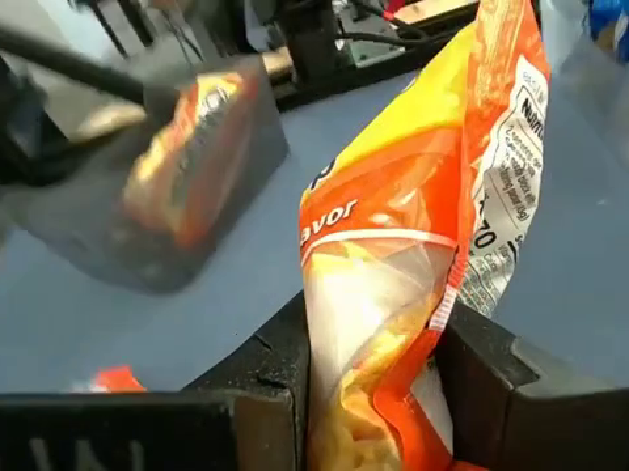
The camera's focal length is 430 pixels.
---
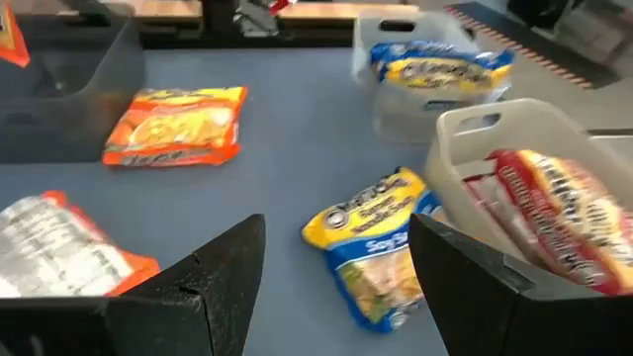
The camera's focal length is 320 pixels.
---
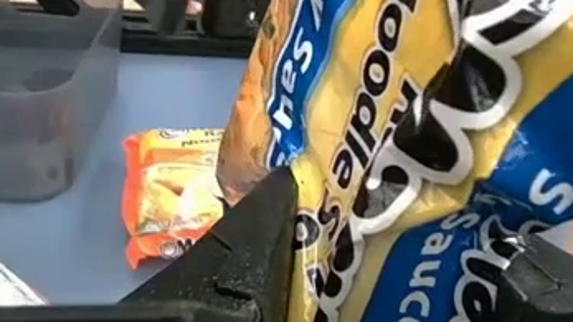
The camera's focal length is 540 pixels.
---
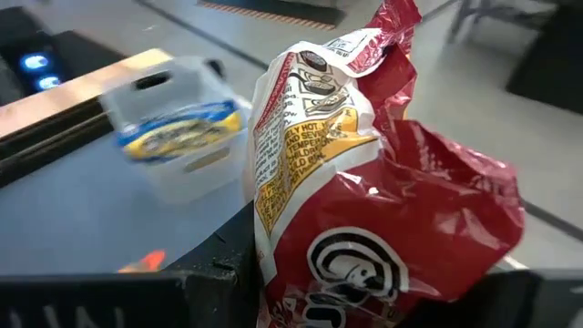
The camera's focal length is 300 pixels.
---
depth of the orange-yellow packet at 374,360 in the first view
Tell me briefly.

Depth: 7 centimetres.

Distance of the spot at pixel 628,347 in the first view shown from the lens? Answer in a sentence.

It's about 18 centimetres away.

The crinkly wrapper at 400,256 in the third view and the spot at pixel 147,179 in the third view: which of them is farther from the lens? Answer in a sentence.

My answer is the spot at pixel 147,179 in the third view.

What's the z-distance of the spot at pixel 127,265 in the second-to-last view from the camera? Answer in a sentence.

It's about 32 centimetres away.

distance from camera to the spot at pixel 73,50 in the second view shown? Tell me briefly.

Close to 42 centimetres.

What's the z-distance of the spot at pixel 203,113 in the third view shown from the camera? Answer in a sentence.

I'd say 47 centimetres.

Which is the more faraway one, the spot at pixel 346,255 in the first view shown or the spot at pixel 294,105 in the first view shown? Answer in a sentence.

The spot at pixel 294,105 in the first view shown is farther.

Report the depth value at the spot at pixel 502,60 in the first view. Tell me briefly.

9 centimetres, roughly.

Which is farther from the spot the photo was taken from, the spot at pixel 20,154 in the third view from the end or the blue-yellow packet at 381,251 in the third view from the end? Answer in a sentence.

The spot at pixel 20,154 in the third view from the end is the more distant one.

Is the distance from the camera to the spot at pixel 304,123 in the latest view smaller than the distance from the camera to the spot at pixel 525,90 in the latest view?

yes

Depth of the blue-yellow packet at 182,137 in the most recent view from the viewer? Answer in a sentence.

It's roughly 29 centimetres from the lens.

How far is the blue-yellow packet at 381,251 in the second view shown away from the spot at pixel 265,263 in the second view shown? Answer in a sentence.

The distance is about 9 centimetres.

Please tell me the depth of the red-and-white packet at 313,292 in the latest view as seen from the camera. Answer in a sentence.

Its depth is about 7 centimetres.

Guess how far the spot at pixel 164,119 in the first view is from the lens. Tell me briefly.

About 39 centimetres.

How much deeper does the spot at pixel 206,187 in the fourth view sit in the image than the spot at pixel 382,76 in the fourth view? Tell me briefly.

26 centimetres farther.

